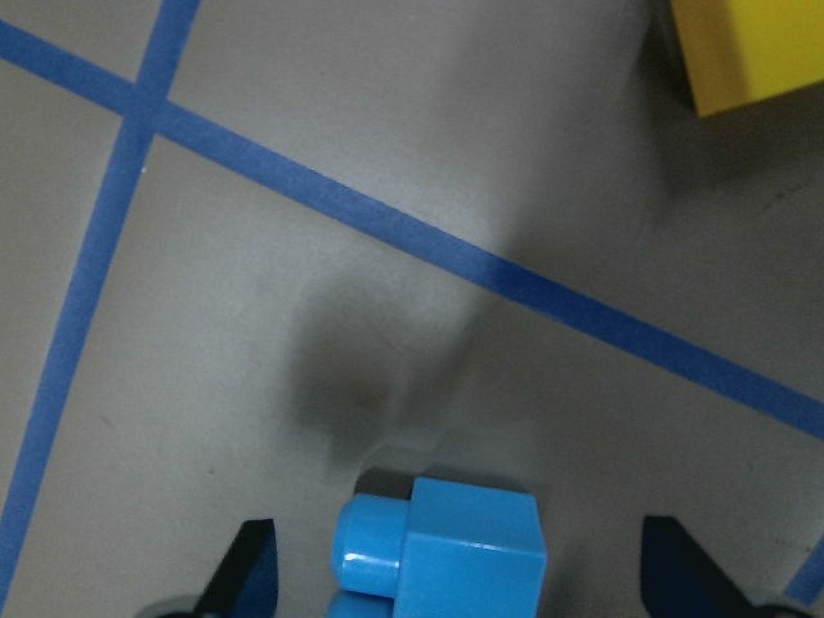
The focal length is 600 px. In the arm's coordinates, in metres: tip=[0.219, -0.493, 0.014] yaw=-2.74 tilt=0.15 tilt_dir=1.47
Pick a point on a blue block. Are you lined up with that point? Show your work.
Blue block: pixel (458, 550)
Going straight down, the gripper lands at: (461, 524)
Offset right in the picture ≈ -0.001 m
Offset up in the picture ≈ 0.006 m, after correcting for the viewing angle (in raw pixels, the point is below the landing spot)
Picture right, in the arm's axes = (cos(yaw), sin(yaw)) = (cos(-2.74), sin(-2.74)) = (-0.920, -0.391)
Picture up, in the arm's axes = (-sin(yaw), cos(yaw)) = (0.391, -0.920)
Move = offset right × picture right + offset up × picture up = -0.001 × (-0.920, -0.391) + 0.006 × (0.391, -0.920) = (0.003, -0.005) m
Goal = tip + move = (0.219, -0.493) + (0.003, -0.005) = (0.222, -0.498) m
Length of the move = √(0.003² + (-0.005)²) = 0.006 m
Lined up (within 0.02 m)? 0.006 < 0.02, so yes
